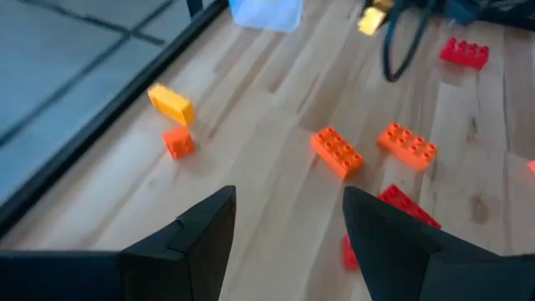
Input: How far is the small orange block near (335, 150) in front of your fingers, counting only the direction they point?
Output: About 21.5 cm along the axis.
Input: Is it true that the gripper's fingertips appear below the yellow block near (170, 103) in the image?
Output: Yes.
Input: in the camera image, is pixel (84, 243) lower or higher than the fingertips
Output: Pixel (84, 243) is lower in the camera image.
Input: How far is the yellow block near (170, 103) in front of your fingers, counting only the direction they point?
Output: About 26.5 cm along the axis.
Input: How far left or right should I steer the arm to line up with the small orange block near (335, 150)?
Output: Just about 6.9 cm to the right.
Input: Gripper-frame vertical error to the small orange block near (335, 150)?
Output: Shift 5.5 cm down.
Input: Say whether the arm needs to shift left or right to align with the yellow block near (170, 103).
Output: Left, I think.
